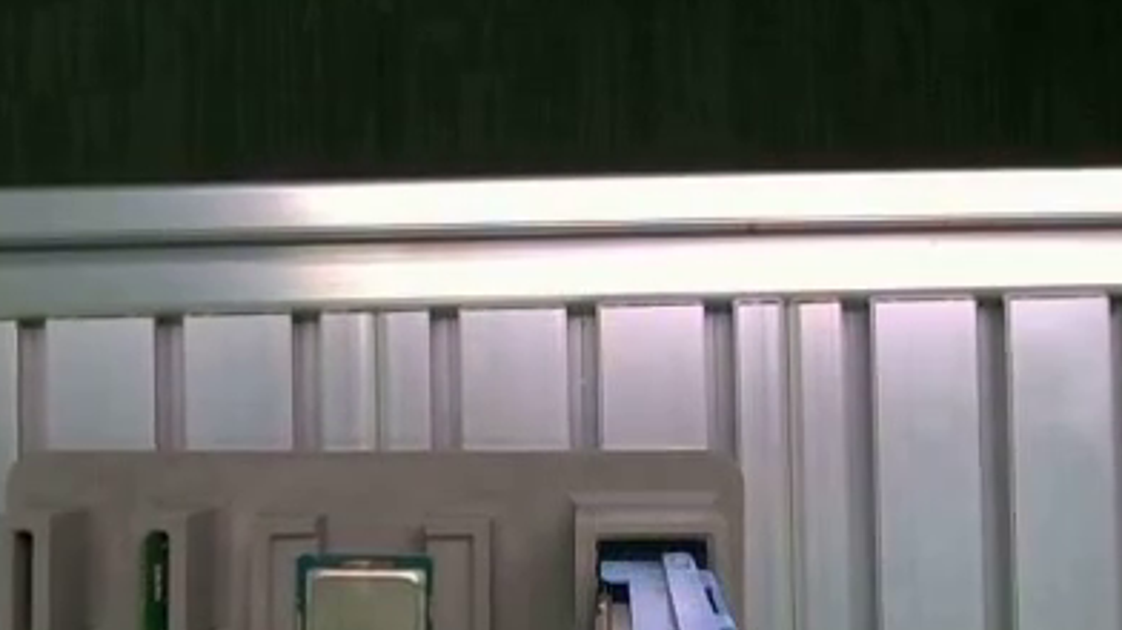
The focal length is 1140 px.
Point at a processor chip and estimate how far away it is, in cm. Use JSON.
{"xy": [367, 625], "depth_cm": 30.4}
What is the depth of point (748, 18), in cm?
113.6
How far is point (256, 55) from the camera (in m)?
1.12
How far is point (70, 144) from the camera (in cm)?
111.2
